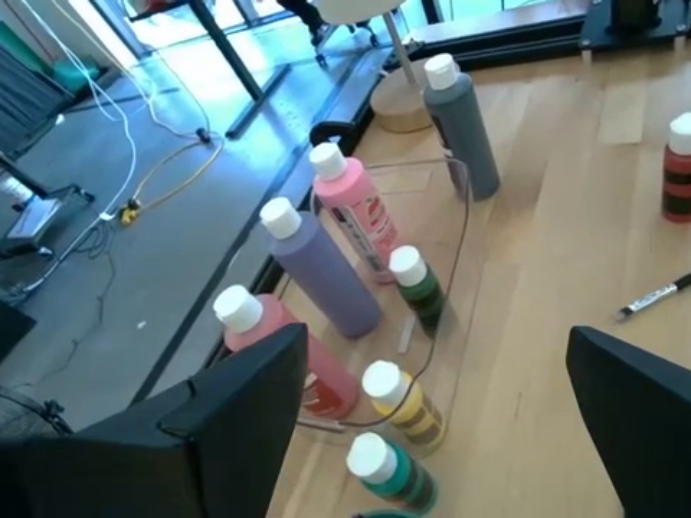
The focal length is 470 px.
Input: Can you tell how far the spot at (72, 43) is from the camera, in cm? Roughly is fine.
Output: The z-distance from the camera to the spot at (72, 43) is 444 cm.
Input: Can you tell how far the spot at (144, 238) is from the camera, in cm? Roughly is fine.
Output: The z-distance from the camera to the spot at (144, 238) is 260 cm.
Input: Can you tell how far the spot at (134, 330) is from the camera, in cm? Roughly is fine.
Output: The z-distance from the camera to the spot at (134, 330) is 210 cm.
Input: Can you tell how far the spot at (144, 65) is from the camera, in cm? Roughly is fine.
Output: The z-distance from the camera to the spot at (144, 65) is 468 cm.
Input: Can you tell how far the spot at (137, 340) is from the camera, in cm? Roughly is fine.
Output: The z-distance from the camera to the spot at (137, 340) is 205 cm.
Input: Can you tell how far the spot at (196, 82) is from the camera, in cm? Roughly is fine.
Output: The z-distance from the camera to the spot at (196, 82) is 381 cm.
